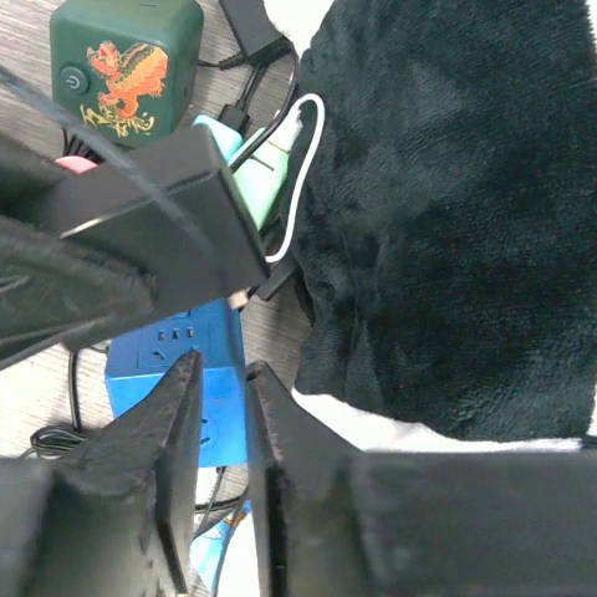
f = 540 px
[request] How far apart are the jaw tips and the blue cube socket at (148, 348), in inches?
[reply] 3.7
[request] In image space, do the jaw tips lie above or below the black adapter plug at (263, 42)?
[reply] below
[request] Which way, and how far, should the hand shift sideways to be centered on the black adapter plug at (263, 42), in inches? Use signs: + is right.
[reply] 0.7
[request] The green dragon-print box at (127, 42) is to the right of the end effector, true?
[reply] no
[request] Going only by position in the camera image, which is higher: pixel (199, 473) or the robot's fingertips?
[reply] the robot's fingertips
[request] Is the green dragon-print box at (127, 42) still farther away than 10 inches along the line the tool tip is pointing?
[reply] no
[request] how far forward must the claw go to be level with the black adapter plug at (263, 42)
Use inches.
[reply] 7.5
